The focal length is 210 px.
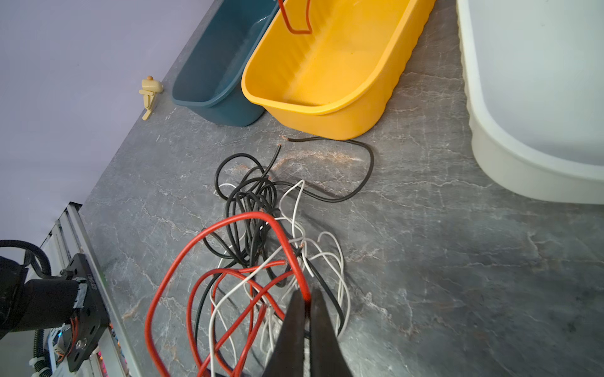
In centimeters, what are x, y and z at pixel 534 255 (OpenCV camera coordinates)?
(14.3, 4.4, 13.2)

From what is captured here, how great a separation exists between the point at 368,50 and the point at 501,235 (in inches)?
8.52

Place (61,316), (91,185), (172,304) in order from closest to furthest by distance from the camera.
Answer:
1. (172,304)
2. (61,316)
3. (91,185)

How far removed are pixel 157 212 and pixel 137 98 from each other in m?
0.392

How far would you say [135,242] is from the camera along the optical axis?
0.342 m

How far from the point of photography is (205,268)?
0.828 feet

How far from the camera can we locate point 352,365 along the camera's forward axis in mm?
154

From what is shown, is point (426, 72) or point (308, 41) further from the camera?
point (308, 41)

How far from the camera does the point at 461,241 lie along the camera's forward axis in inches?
5.94

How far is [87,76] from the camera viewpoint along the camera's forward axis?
0.492 meters

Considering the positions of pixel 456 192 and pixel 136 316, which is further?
pixel 136 316

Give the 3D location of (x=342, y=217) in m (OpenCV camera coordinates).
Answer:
(0.034, 0.032, 0.198)

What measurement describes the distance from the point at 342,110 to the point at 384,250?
0.111 meters

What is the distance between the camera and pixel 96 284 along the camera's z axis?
0.344m

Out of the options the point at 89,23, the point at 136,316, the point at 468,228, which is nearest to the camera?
the point at 468,228

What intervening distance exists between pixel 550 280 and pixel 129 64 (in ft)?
2.615

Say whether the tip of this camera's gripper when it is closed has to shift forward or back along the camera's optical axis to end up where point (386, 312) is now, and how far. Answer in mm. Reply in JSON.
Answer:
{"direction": "forward", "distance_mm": 62}

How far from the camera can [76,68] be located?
47.6 cm

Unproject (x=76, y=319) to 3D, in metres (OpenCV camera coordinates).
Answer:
(-0.339, 0.192, 0.314)

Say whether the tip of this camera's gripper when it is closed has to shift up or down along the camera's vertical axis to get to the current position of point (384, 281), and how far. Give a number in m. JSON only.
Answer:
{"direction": "down", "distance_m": 0.022}

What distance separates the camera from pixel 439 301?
0.144 meters

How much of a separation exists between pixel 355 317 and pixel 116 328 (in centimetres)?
33.4

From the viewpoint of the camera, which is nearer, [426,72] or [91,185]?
[426,72]

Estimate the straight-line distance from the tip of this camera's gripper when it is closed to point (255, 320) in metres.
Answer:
0.134

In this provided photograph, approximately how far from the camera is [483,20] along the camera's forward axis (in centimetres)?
19.8

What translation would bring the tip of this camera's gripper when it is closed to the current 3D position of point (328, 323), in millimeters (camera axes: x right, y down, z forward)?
(9, -5, -22)

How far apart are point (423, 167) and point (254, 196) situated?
0.159m
